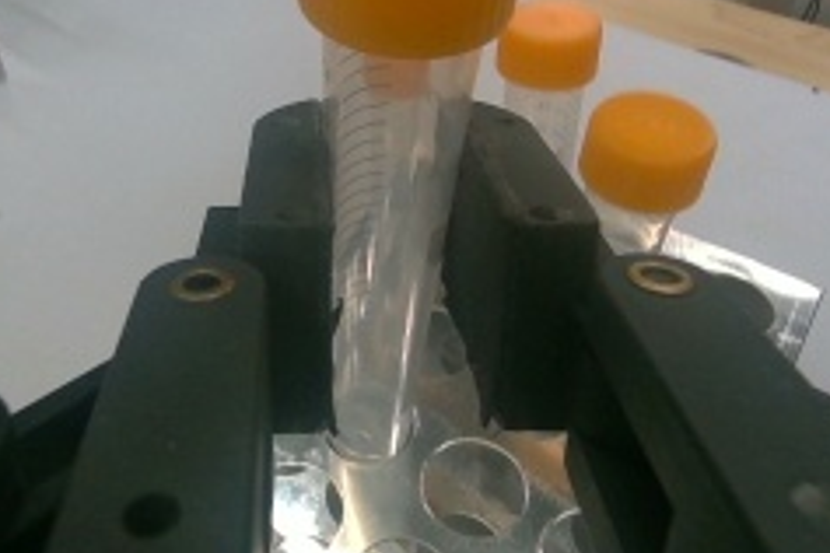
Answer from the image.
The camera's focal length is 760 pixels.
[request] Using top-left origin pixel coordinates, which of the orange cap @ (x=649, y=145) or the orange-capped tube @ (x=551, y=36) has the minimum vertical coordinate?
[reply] the orange-capped tube
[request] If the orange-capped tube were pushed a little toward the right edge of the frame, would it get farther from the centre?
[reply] yes
